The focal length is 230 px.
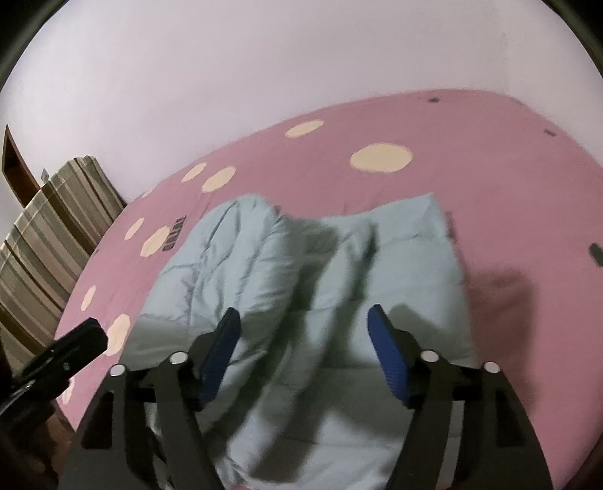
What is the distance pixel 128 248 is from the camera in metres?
0.564

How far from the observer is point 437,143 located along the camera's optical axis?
356mm

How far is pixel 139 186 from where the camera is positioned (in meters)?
0.971

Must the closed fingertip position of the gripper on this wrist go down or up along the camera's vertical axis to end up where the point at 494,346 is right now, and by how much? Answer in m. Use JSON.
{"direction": "down", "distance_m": 0.044}

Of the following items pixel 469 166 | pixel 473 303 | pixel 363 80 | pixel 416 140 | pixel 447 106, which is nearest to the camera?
pixel 473 303

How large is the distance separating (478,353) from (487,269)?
8.9 centimetres

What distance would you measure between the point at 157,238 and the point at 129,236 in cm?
26.9

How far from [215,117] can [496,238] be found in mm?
921

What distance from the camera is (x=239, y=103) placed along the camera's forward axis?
0.697 metres

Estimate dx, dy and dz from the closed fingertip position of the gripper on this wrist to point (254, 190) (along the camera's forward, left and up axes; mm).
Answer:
(332, 103, 164)

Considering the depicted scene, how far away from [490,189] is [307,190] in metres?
0.296

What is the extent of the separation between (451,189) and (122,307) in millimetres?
634

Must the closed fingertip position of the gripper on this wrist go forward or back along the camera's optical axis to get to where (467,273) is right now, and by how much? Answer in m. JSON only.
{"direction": "forward", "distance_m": 0.062}

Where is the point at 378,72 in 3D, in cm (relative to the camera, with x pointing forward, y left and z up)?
(58.2, -25.2, 60.5)

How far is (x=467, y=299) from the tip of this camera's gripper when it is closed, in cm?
15.9

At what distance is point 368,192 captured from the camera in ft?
1.076

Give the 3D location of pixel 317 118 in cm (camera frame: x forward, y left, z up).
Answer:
(64.0, -4.0, 41.4)

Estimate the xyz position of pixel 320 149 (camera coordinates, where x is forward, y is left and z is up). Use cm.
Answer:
(47.8, -3.7, 22.5)

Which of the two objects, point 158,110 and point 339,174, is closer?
point 339,174

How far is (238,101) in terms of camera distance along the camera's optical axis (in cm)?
69.4

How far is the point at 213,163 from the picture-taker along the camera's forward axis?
0.719 m

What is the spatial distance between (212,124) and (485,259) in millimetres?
935

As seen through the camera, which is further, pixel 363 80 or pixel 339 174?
pixel 363 80

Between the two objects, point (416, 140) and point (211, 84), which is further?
point (211, 84)

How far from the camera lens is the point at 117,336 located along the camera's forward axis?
1.030ft

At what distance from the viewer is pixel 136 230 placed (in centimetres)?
62.8

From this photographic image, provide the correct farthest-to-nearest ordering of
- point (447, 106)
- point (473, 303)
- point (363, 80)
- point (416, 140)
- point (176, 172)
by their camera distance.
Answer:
point (176, 172), point (363, 80), point (447, 106), point (416, 140), point (473, 303)
